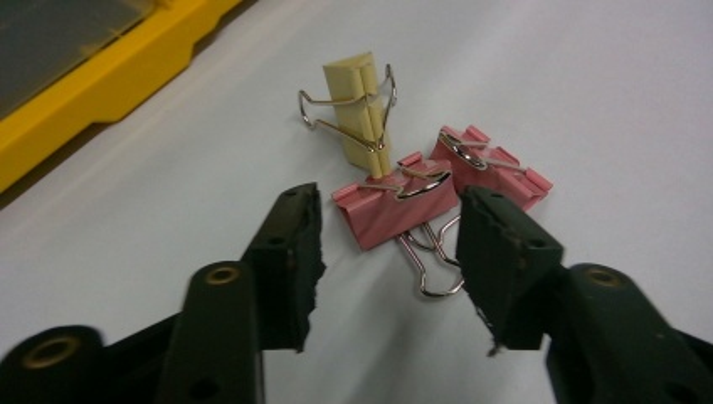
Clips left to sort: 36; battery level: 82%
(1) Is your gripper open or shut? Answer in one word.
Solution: Open
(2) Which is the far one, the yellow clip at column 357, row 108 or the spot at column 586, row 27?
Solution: spot at column 586, row 27
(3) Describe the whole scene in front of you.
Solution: A small cluster of binder clips, some pink and one pale yellow, sits on a plain white surface. My dark gripper fingers reach in from the bottom of the view. Part of a yellow-edged object with a dark grey interior shows in the upper left corner.
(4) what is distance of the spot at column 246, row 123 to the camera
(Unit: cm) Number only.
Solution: 17.9
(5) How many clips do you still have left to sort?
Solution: I have 36 clips left to sort.
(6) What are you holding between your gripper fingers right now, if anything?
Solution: I'm not gripping anything; my fingers are apart.
